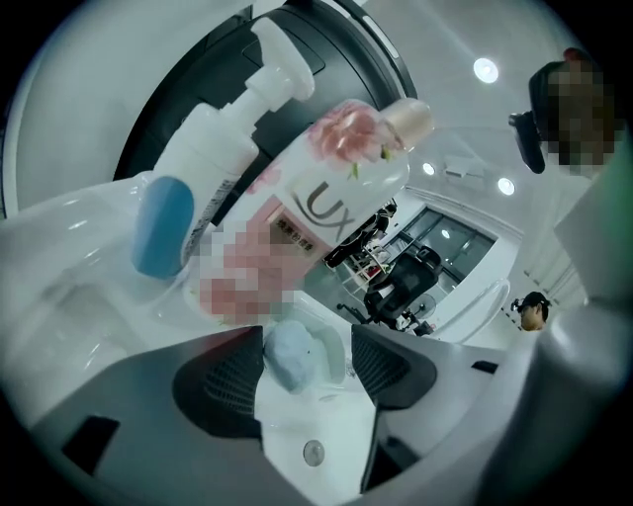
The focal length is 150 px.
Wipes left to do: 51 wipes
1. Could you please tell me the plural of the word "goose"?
It is "geese".
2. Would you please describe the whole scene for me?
A wide, round camera view shows a gripper's dark-padded jaws above a glossy white basin, with a pale blue lump between them. A white pump bottle and a bottle with pink flowers stand nearby. Farther back there is a bright room with ceiling lights, a black office chair and people partly in view.
3. If I'm looking through this camera, how far away is the point near (x=338, y=348)? No need to be exact.
approximately 18 cm
4. farther from camera: the pink bottle near (x=326, y=198) or the spot at pixel (x=348, y=384)?
the spot at pixel (x=348, y=384)
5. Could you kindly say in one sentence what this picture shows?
It shows a gripper reaching over a white basin toward a pale blue object, with two bottles beside it and an office-like room behind.
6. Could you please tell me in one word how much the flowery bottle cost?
Unknown
7. How much depth separates the spot at pixel (x=188, y=184) from the spot at pixel (x=300, y=303)? No need to be exact.
approximately 13 cm
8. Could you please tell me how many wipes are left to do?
51 wipes
